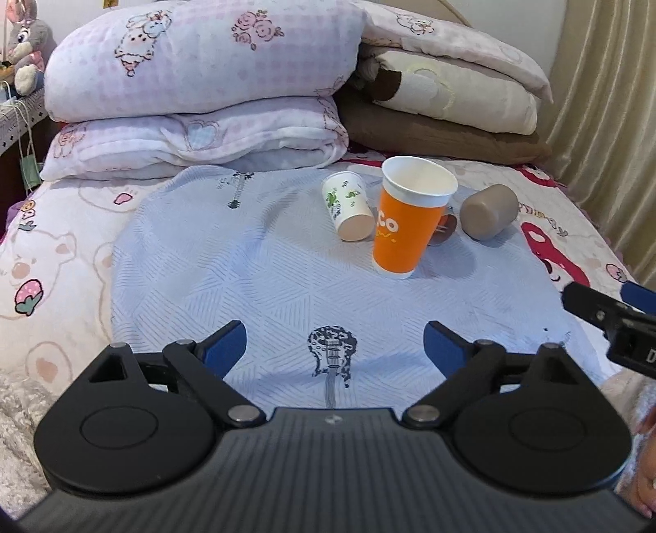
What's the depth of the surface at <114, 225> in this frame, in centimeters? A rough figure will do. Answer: Somewhere near 41 cm.
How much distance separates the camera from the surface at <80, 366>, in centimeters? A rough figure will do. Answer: It's about 24 cm away.
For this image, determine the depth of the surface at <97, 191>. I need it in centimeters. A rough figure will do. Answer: Roughly 47 cm.
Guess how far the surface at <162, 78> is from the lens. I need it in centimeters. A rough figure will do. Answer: That's 40 cm.
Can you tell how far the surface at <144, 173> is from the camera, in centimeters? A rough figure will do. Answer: Depth: 51 cm.
